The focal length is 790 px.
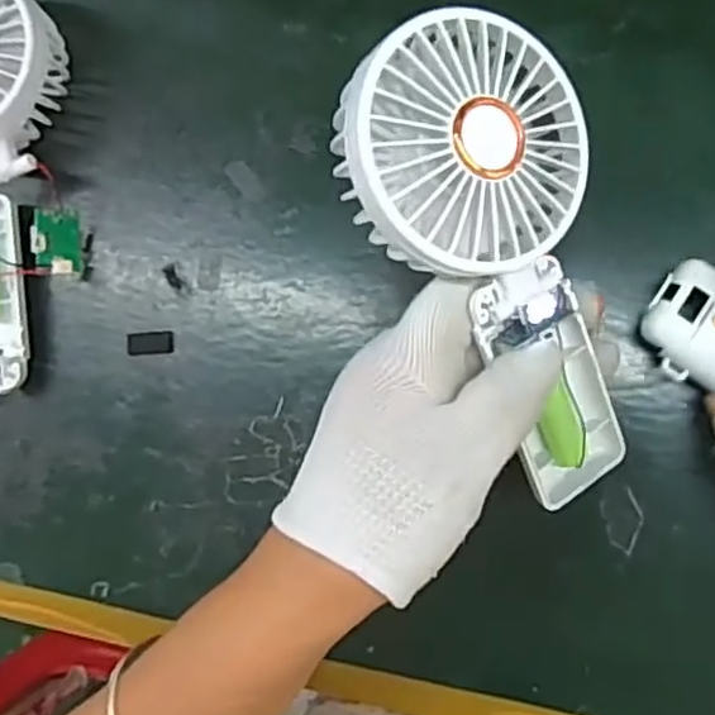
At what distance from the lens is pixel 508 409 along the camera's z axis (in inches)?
10.53

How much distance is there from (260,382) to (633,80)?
8.90 inches

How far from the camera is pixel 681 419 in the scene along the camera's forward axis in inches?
13.37

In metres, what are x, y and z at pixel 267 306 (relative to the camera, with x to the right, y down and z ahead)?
(-0.040, -0.026, 0.392)

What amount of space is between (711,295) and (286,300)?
19.6 centimetres

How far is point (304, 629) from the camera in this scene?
27.9 cm

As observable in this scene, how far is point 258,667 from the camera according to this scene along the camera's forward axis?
280 millimetres

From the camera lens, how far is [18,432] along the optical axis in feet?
1.376

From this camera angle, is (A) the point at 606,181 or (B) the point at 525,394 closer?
(B) the point at 525,394

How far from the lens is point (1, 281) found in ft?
1.349

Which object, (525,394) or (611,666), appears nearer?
(525,394)

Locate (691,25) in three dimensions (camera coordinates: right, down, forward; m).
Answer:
(0.156, -0.155, 0.342)

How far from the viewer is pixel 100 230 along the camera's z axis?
418mm

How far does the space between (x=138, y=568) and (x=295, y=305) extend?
143 mm

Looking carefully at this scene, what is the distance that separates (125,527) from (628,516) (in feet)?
0.769

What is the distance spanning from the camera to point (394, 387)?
271 mm

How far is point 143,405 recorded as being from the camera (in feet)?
1.324

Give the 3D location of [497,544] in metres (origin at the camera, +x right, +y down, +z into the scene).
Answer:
(0.067, 0.085, 0.363)

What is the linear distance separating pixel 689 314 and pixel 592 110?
11.1 cm

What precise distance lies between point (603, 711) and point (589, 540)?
7.2cm
